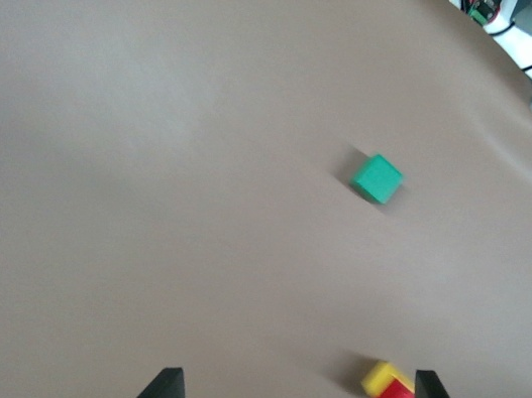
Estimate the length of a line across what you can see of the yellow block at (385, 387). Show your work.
Actual size ≈ 5.0 cm
Endpoints: (377, 397), (400, 372)
Size in pixels = √((400 - 377)² + (397 - 372)²) = 34 px
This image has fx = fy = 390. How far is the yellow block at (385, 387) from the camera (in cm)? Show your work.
Depth = focal length × actual size / size in pixels = 390 × 5.0 / 34 = 57.4 cm
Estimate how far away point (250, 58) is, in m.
0.52
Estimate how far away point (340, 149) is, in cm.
55.3
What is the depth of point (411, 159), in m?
0.57
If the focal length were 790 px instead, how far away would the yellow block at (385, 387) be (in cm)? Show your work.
Depth = focal length × actual size / size in pixels = 790 × 5.0 / 34 = 116.2 cm
